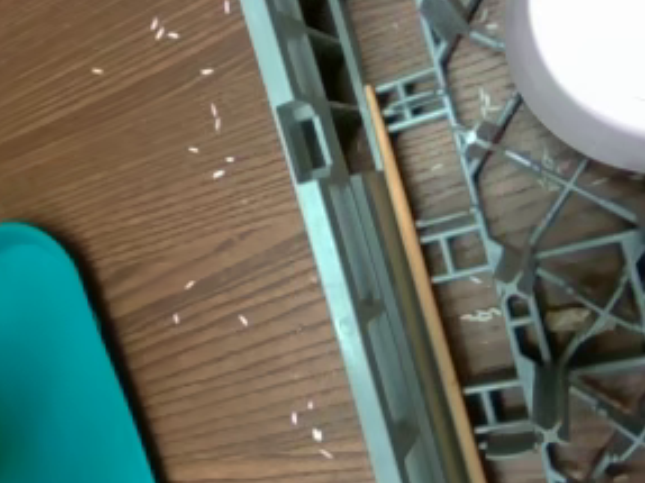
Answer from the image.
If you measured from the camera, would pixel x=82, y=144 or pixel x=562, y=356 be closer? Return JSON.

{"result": "pixel x=562, y=356"}

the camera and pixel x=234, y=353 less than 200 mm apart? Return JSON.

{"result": false}

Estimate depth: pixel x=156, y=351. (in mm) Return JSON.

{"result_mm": 404}

